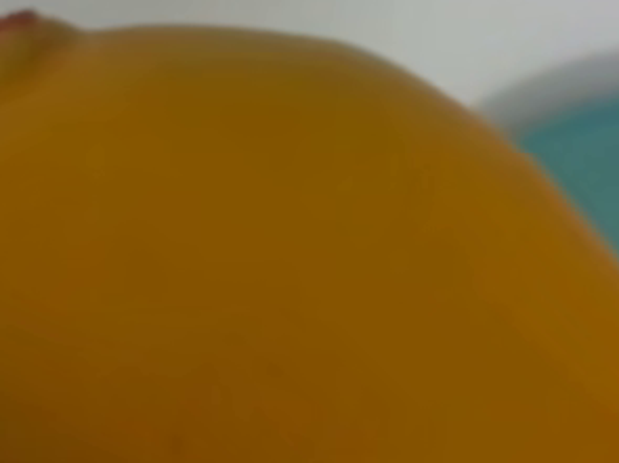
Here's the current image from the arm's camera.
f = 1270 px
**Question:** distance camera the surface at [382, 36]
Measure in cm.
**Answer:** Around 34.8 cm

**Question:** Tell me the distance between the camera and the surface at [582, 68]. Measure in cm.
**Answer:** Around 35.3 cm

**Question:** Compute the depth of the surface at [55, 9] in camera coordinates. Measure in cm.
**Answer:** Around 33.8 cm

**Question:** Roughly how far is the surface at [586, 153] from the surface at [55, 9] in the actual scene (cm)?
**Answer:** Around 14.7 cm

